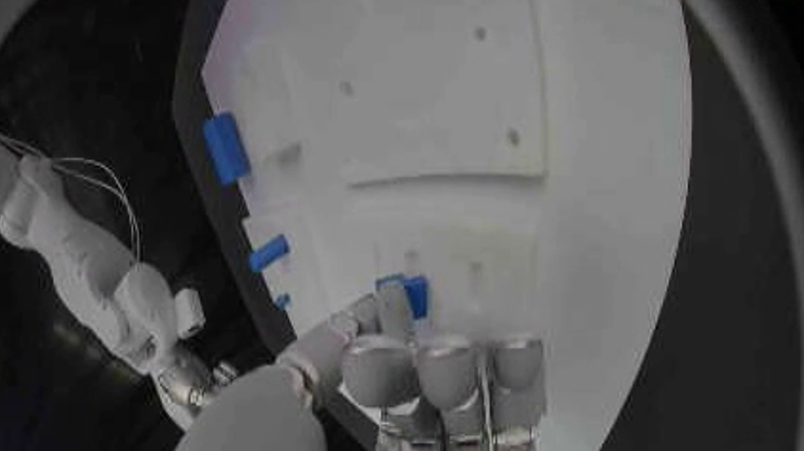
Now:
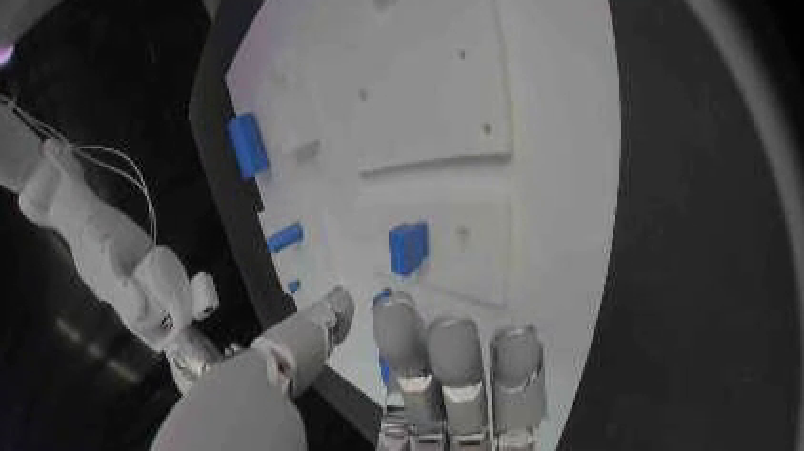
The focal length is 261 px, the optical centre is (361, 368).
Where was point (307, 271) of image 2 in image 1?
[296, 286]
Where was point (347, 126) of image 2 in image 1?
[333, 126]
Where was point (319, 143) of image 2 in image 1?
[301, 146]
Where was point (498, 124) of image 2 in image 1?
[529, 134]
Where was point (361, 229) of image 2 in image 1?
[353, 247]
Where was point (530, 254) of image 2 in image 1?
[561, 296]
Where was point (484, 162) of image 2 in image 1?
[509, 179]
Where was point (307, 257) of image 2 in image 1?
[295, 272]
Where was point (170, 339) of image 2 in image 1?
[155, 362]
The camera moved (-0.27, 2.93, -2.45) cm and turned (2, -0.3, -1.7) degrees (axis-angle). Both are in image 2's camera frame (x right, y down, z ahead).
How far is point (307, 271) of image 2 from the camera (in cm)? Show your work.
In image 1: (296, 286)
Lens distortion: too large to triangulate
Estimated depth: about 29.9 cm
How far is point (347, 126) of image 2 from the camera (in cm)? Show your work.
In image 1: (333, 126)
Lens distortion: too large to triangulate
Estimated depth: about 15.8 cm
